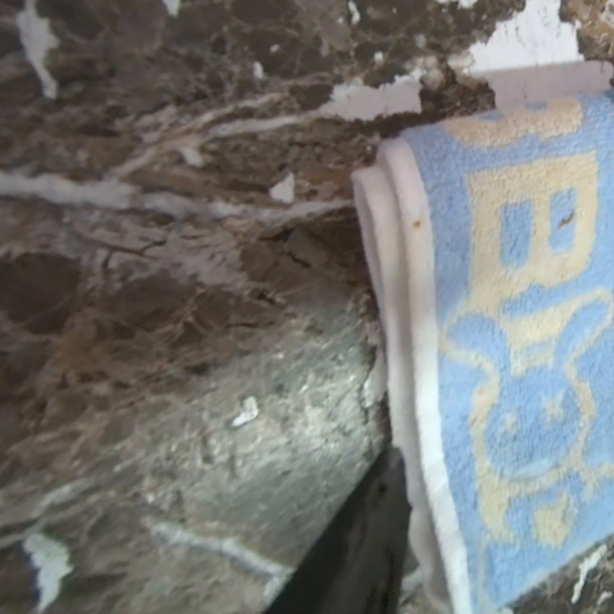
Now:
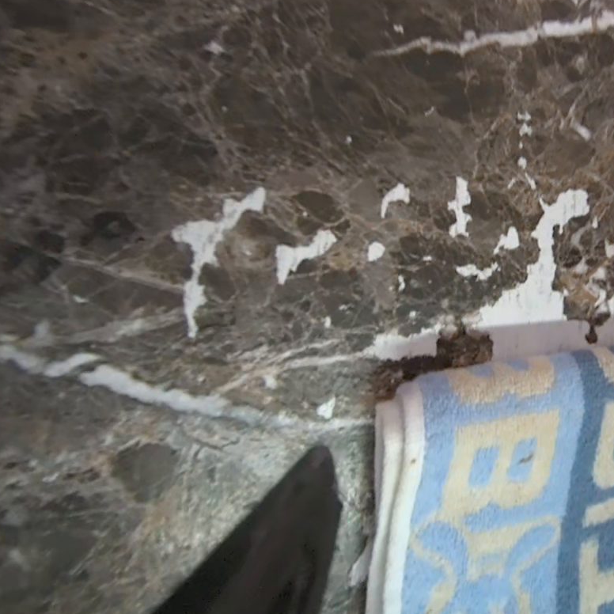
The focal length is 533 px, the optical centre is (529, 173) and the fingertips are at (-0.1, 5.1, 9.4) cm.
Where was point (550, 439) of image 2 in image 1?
[590, 190]
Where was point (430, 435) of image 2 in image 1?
[432, 186]
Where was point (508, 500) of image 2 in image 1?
[552, 277]
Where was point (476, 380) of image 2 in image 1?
[482, 123]
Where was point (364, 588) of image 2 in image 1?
[385, 407]
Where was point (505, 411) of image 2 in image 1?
[527, 154]
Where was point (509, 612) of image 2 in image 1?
[569, 405]
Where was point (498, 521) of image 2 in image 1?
[541, 302]
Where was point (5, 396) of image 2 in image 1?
out of view
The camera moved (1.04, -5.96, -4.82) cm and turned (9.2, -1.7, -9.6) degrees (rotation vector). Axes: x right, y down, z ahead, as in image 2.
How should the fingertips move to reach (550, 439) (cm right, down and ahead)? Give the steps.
Match in image 1: (590, 190)
Lens distortion: small, but non-square pixels can throw off triangulation
Estimated depth ≈ 19.5 cm
Right of the camera ≈ 0.8 cm
Down from the camera ≈ 9.1 cm
From the fingertips = (right, down, depth) − fingertips = (0.8, 9.1, 19.5) − (-0.1, 5.1, 9.4) = (0.9, 4.0, 10.1) cm
Would the fingertips close on that exact spot? no
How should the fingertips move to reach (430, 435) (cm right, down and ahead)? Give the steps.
Match in image 1: (432, 186)
Lens distortion: small, but non-square pixels can throw off triangulation
Estimated depth ≈ 17.3 cm
Right of the camera ≈ -3.2 cm
Down from the camera ≈ 8.0 cm
From the fingertips = (right, down, depth) − fingertips = (-3.2, 8.0, 17.3) − (-0.1, 5.1, 9.4) = (-3.1, 2.9, 7.9) cm
Would the fingertips close on that exact spot? no
